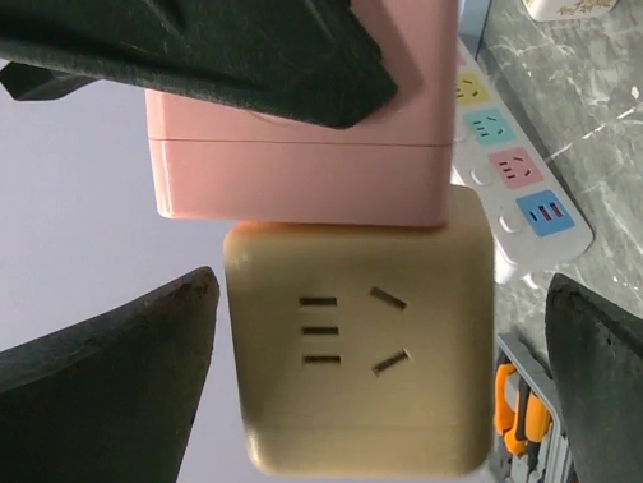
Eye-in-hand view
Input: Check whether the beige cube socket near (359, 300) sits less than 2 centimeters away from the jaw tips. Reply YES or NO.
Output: NO
